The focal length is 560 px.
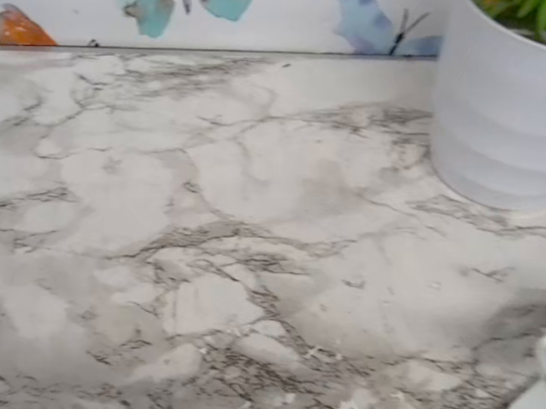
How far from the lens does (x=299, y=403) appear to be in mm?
294

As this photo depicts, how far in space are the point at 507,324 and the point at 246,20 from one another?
1.061 ft

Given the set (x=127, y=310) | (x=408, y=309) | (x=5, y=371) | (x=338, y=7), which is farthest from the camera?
(x=338, y=7)

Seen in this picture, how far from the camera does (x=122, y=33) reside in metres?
0.518

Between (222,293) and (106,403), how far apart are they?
93mm

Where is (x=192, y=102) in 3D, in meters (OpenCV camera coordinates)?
(-0.067, -0.075, 0.455)

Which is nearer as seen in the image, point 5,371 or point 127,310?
point 5,371

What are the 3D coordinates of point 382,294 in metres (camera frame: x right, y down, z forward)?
(0.063, 0.052, 0.349)

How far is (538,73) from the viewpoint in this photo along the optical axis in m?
0.324

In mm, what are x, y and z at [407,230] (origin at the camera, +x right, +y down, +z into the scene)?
(84, 18, 386)

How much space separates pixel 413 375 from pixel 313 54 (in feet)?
0.964

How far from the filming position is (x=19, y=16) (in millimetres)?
496

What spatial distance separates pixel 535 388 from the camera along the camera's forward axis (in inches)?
12.52

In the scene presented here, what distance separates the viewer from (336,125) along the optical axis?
1.480 ft

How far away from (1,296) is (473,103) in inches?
11.75

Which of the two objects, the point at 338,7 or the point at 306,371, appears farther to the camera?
the point at 338,7

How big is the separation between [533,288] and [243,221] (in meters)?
0.178

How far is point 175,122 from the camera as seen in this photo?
1.437 ft

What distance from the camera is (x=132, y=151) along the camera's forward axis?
410 millimetres

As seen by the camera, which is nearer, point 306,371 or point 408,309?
point 306,371

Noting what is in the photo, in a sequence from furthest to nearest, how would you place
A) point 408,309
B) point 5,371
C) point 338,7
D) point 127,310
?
1. point 338,7
2. point 408,309
3. point 127,310
4. point 5,371

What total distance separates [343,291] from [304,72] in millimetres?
214

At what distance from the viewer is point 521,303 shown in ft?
1.172
